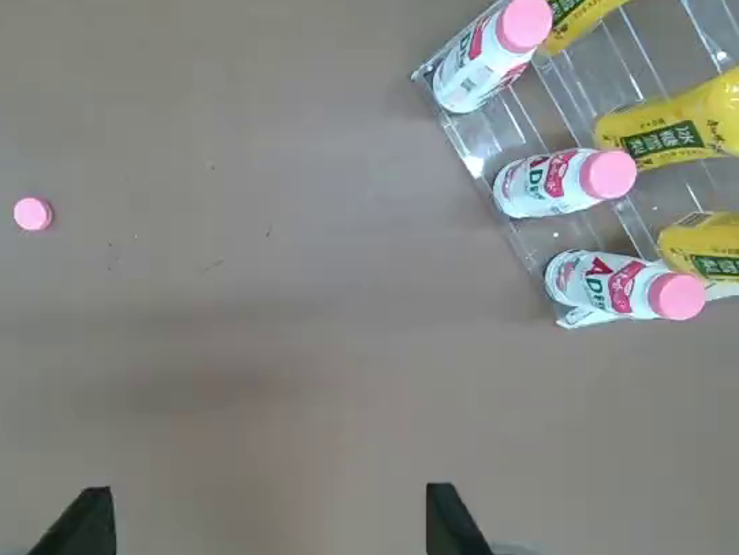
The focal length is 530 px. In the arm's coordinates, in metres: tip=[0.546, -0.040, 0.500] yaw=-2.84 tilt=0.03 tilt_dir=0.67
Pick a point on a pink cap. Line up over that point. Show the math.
Pink cap: pixel (525, 21)
Where the gripper would land: (308, 296)
Gap right in the picture ≈ 0.176 m
Gap up in the picture ≈ 0.242 m
Picture right, in the arm's axes = (cos(yaw), sin(yaw)) = (cos(-2.84), sin(-2.84)) = (-0.955, -0.297)
Picture up, in the arm's axes = (-sin(yaw), cos(yaw)) = (0.297, -0.955)
Move = gap right * picture right + gap up * picture up = 0.176 * (-0.955, -0.297) + 0.242 * (0.297, -0.955) = (-0.096, -0.283) m
New position = tip + move = (0.546, -0.040) + (-0.096, -0.283) = (0.450, -0.323) m
Length of the move = sqrt((-0.096)^2 + (-0.283)^2) = 0.299 m
Lined up to begin with (within 0.02 m)? 0.299 >= 0.02, so no
